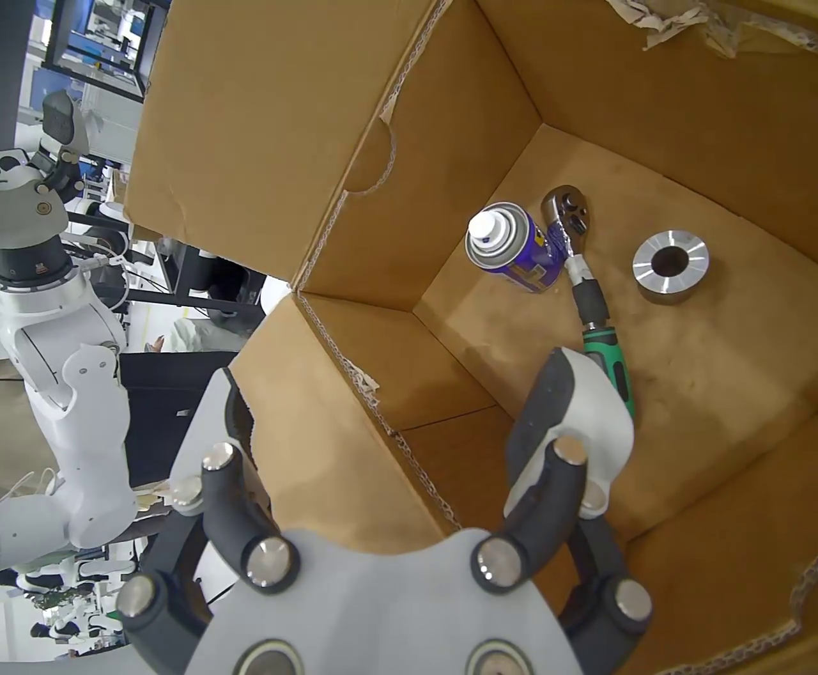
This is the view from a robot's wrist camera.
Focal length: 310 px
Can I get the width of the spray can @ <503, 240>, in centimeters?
4.0 centimeters
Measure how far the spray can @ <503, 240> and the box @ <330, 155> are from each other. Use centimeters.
13.0 centimeters
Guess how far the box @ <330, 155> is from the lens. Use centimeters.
20.6 centimeters
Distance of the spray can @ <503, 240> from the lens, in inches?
7.7 inches
